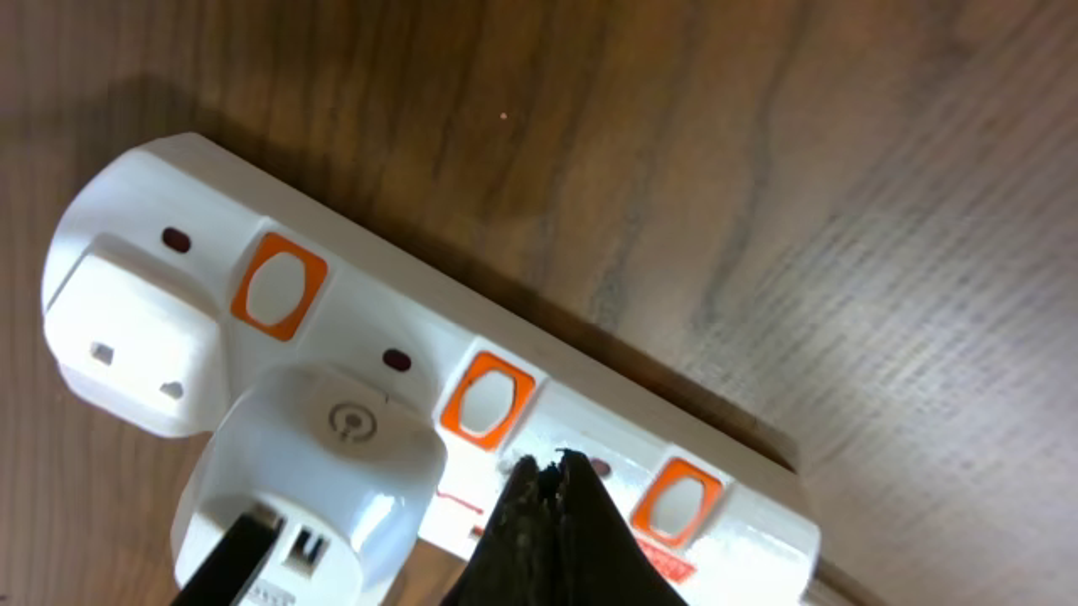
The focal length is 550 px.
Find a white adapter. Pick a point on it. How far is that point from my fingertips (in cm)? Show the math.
Where the fingertips would meet: pixel (532, 501), depth ~ 9.5 cm
White adapter: pixel (320, 455), depth ~ 9.9 cm
Ahead = object depth - fingertip depth = 9.9 - 9.5 = 0.4 cm
Right of the fingertips ~ -3.8 cm
Down from the fingertips ~ -0.7 cm
Distance = sqrt(ahead**2 + right**2 + down**2) = sqrt(0.4**2 + (-3.8)**2 + (-0.7)**2) = 3.9 cm
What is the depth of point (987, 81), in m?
0.103
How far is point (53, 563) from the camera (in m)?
0.242
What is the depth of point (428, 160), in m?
0.126
